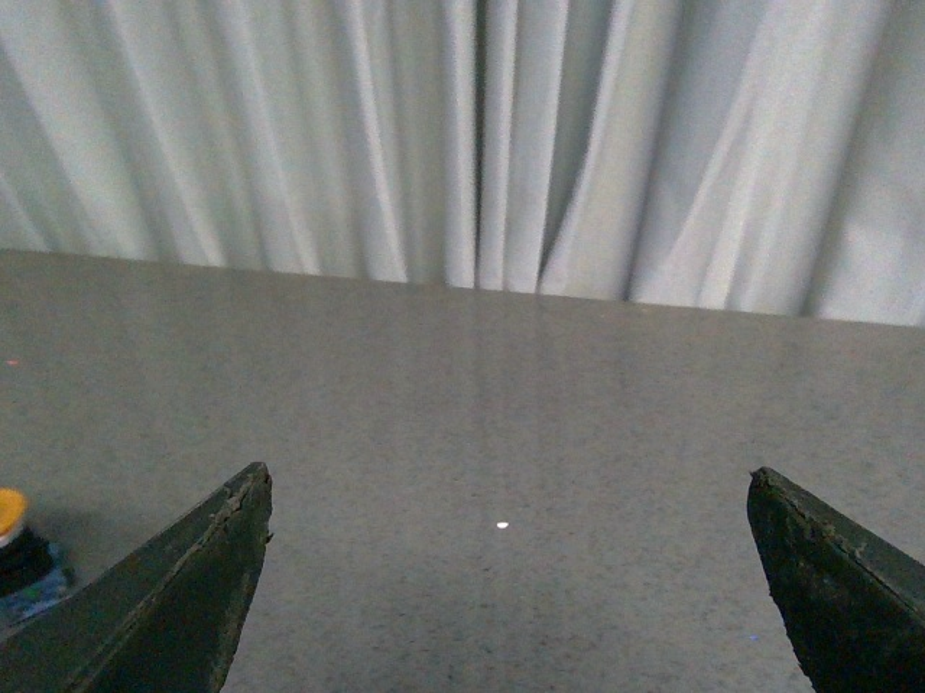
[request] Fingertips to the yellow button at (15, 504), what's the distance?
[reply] About 343 mm.
